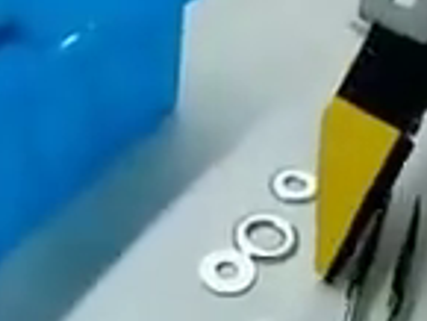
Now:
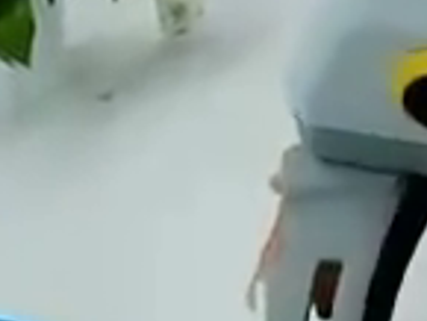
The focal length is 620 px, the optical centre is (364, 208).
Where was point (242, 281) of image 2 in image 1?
[337, 17]
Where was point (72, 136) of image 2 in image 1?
out of view
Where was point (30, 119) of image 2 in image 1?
out of view
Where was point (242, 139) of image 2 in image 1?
out of view
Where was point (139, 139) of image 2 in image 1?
out of view
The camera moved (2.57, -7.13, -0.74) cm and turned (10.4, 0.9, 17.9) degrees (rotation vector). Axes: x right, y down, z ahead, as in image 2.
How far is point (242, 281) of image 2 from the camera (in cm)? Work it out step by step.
Match in image 1: (337, 17)
Lens distortion: too large to triangulate
Depth by eye ≈ 32.6 cm
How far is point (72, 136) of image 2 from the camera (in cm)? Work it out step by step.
Match in image 1: out of view, so can't triangulate
Depth by eye ≈ 50.8 cm
